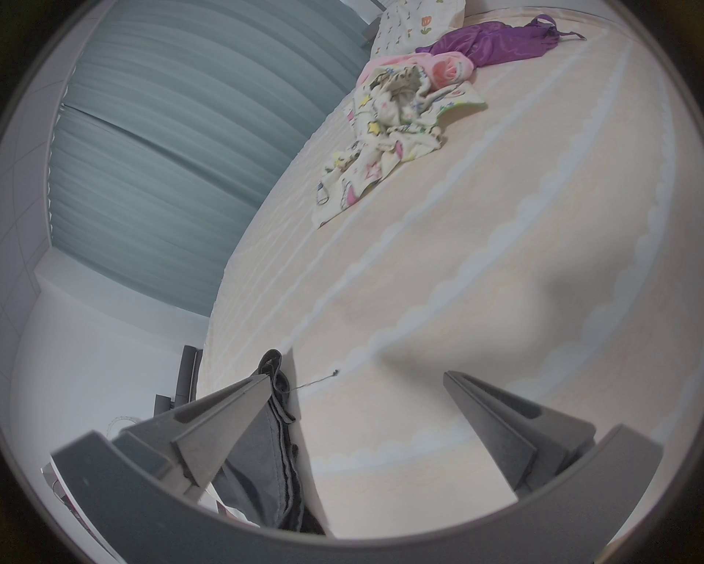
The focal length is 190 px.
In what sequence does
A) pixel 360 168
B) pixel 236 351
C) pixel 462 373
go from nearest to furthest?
pixel 462 373 → pixel 360 168 → pixel 236 351

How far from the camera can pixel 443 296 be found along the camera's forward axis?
0.121m

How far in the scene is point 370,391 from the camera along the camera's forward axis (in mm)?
132

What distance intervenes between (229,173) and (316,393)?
163.9 centimetres

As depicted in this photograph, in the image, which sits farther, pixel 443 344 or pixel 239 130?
pixel 239 130

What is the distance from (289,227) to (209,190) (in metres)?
1.398

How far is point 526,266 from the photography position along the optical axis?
87 millimetres

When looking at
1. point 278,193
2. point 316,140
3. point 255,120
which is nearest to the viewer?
point 316,140

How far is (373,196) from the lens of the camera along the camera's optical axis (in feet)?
0.718

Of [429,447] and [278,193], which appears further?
[278,193]

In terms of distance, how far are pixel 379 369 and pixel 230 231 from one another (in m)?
1.849

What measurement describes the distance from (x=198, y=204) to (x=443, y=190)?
1835 millimetres

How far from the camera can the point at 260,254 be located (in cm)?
54.7

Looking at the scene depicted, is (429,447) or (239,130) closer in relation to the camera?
(429,447)

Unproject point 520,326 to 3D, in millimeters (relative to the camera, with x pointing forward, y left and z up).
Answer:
(81, -91, -24)

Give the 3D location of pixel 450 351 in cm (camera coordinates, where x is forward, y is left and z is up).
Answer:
(10.4, -6.0, -4.2)

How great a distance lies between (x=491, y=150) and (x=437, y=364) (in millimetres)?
182

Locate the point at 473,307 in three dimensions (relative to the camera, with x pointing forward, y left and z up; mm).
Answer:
(104, -75, -15)

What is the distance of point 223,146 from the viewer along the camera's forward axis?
3.352 feet

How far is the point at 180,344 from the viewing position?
167.6 centimetres

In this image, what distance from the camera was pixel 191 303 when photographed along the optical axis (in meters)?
1.914

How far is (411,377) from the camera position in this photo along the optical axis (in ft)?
0.377

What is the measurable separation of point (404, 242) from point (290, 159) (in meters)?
1.490
